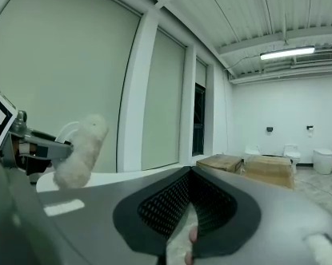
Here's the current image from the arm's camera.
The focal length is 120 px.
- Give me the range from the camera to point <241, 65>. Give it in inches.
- Estimated at 94.4 in.
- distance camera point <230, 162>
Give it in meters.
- Point <230, 162> sits about 1.540 m away.
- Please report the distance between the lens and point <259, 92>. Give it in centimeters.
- I'd estimate 253.2 cm.
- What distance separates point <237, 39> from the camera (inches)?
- About 63.2 in.
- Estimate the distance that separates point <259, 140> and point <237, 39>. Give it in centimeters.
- Straight line: 255.1 cm.
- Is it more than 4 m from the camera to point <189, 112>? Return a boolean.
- false
